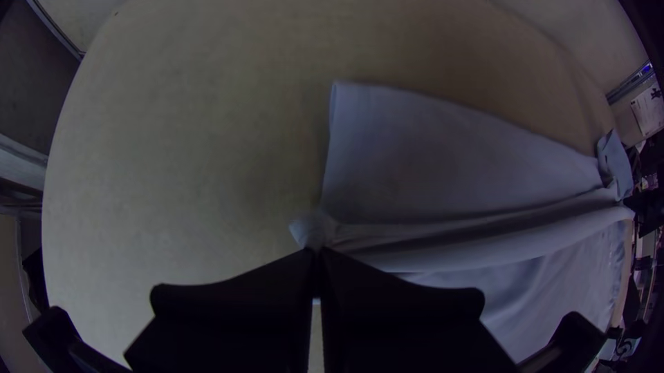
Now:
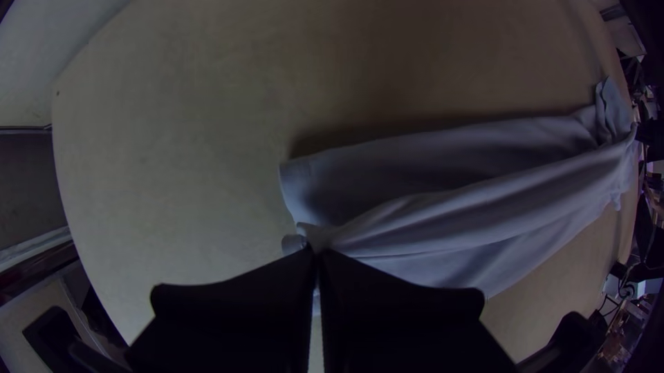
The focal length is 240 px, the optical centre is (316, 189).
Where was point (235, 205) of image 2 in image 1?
[265, 128]
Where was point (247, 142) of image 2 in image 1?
[301, 76]
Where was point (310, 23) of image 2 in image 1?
[377, 19]
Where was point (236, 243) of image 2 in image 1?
[247, 172]
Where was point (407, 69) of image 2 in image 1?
[451, 71]
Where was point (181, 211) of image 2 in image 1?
[196, 122]
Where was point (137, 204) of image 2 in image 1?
[147, 109]
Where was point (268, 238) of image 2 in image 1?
[290, 174]
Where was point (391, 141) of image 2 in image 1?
[438, 112]
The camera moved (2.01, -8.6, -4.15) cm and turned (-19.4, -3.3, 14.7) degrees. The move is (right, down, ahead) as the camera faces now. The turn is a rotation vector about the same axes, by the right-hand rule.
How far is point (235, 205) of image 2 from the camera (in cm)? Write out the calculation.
Same point in image 1: (265, 128)
Lens distortion: small
With the camera's turn undone = (265, 128) rotated by (19.4, 3.3, -14.7) degrees = (246, 48)
Shift in y = 48 - 205 = -157 px
Pixels from centre = 48 - 189 = -141 px
Depth = (focal length * move down - pixels from centre * move ahead) / shift = (240 * (-8.6) - (-141) * (-4.15)) / (-157) = (-2064 - 585.15) / (-157) = -2649.15 / (-157) = 16.9 cm
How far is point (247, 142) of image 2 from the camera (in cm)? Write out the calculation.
Same point in image 1: (301, 76)
Lens distortion: too large to triangulate
Depth by eye ~ 16.0 cm
